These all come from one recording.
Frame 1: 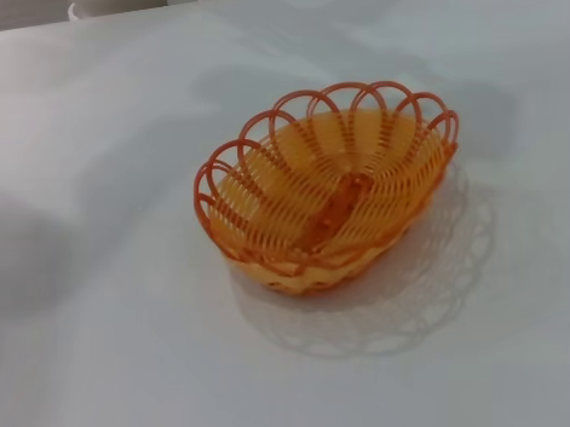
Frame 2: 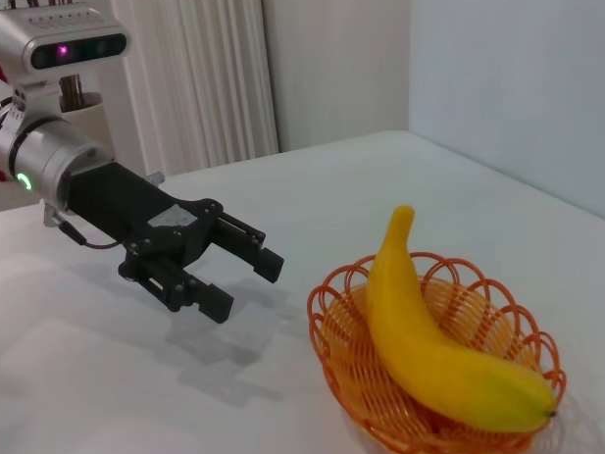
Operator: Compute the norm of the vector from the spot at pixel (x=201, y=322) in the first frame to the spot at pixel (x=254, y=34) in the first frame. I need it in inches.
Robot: Close to 14.3 in.
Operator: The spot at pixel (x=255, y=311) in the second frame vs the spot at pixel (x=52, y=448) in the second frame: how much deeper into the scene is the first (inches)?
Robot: Something like 4.2 in.
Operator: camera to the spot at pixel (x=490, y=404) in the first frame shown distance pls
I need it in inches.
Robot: Around 12.5 in.
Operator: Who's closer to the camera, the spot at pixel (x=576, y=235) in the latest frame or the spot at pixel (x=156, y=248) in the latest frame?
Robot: That's the spot at pixel (x=156, y=248) in the latest frame.
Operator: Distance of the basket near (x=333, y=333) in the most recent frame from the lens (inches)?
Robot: It's 15.1 in away.
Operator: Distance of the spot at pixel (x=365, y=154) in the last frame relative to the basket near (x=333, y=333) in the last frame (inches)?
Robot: That's roughly 16.4 in.
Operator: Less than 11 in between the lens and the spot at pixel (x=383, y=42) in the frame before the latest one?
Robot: No
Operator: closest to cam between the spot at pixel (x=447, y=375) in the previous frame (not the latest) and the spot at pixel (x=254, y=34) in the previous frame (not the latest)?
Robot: the spot at pixel (x=447, y=375) in the previous frame (not the latest)
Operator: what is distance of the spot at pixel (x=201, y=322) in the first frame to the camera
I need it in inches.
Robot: Depth: 14.6 in.
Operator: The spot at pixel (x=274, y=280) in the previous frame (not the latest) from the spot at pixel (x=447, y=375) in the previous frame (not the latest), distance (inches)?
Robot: I get 3.6 in.
